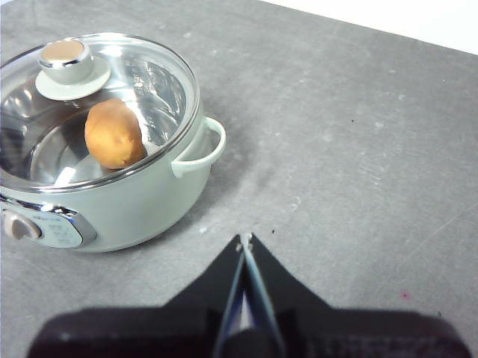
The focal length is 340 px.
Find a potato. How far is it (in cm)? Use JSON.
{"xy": [112, 127], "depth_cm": 37.4}
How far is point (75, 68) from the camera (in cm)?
30.9
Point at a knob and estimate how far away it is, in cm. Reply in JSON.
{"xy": [19, 227], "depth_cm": 31.3}
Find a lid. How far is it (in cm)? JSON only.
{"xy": [45, 156], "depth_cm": 42.6}
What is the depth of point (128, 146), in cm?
37.8
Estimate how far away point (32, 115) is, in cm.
41.3
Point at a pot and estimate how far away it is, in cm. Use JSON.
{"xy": [63, 201], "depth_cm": 29.7}
